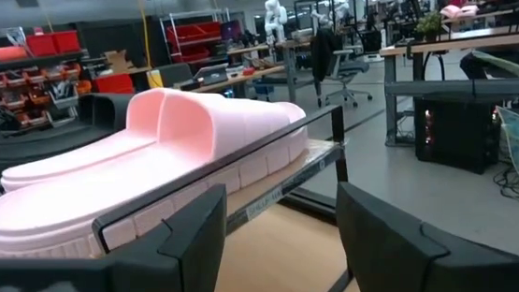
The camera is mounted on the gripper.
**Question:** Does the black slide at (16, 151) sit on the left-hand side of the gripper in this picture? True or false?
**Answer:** True.

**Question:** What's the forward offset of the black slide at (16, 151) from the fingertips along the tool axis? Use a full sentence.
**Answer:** Along the tool axis, the black slide at (16, 151) sits beyond the tool tip by 21.3 centimeters.

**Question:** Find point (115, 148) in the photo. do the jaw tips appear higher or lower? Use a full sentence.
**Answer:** The jaw tips are lower in the photo.

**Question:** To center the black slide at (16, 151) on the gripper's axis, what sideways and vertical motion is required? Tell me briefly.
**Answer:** Go 27.3 centimeters to the left and 6.9 centimeters down.

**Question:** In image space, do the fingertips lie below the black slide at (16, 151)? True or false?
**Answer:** True.

